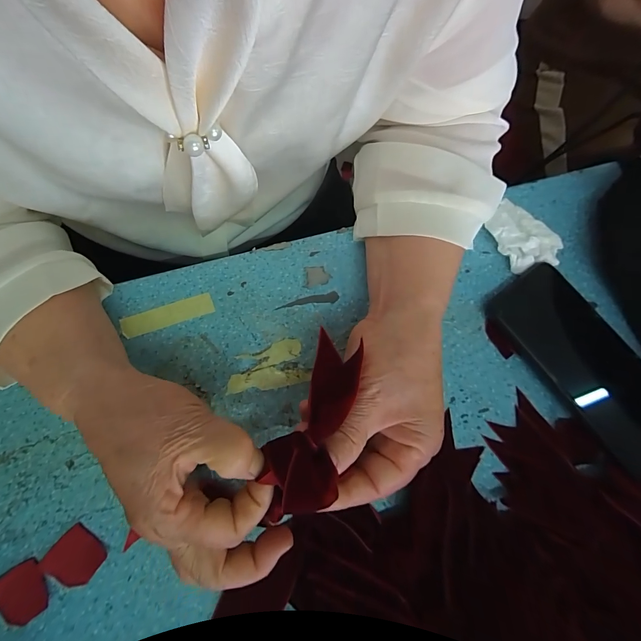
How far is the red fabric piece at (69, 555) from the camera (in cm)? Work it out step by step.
Edge pixels: (95, 534), (56, 580)
Real size: about 4.2 cm
Apparent size = sqrt((95 - 56)^2 + (580 - 534)^2) = 60 px
Focal length: about 330 px
Depth = focal length * real size / apparent size = 330 * 4.2 / 60 = 23.1 cm
